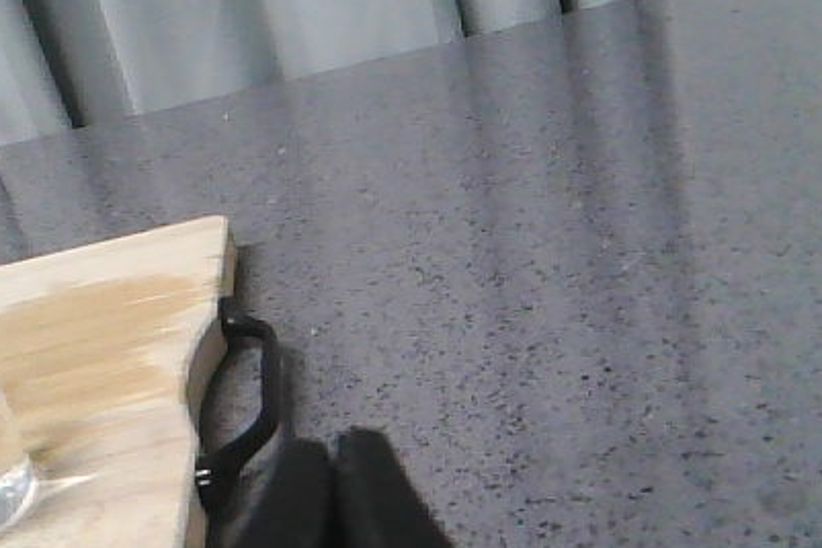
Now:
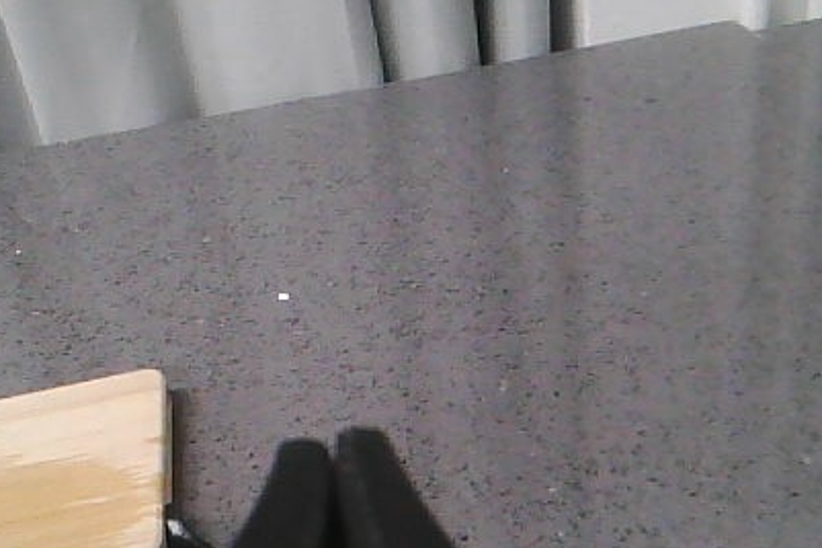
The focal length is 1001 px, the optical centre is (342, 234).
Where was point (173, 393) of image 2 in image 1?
[240, 245]
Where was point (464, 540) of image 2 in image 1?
[531, 310]
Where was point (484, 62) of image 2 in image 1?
[566, 10]
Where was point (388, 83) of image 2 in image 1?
[468, 36]
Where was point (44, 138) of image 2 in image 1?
[136, 109]
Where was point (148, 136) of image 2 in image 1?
[233, 98]
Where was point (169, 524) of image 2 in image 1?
[225, 310]
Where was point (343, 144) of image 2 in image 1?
[421, 81]
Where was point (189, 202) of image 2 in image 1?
[268, 132]
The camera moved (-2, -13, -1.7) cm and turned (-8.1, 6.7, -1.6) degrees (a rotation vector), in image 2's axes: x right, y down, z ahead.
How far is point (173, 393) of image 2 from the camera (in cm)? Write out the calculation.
In image 1: (240, 245)
Lens distortion: small
With the camera's turn undone = (240, 245) rotated by (8.1, -6.7, 1.6) degrees = (120, 97)
Shift in y = 97 - 393 = -296 px
Pixels from centre = 97 - 234 = -137 px
Depth = (focal length · move down - pixels from centre · move ahead) / shift = (1001 · (-13) - (-137) · (-1.7)) / (-296) = (-13013 - 232.9) / (-296) = -13245.9 / (-296) = 44.7 cm
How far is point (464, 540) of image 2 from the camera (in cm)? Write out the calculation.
In image 1: (531, 310)
Lens distortion: small
With the camera's turn undone = (531, 310) rotated by (8.1, -6.7, 1.6) degrees = (411, 172)
Shift in y = 172 - 540 = -368 px
Pixels from centre = 172 - 234 = -62 px
Depth = (focal length · move down - pixels from centre · move ahead) / shift = (1001 · (-13) - (-62) · (-1.7)) / (-368) = (-13013 - 105.4) / (-368) = -13118.4 / (-368) = 35.6 cm
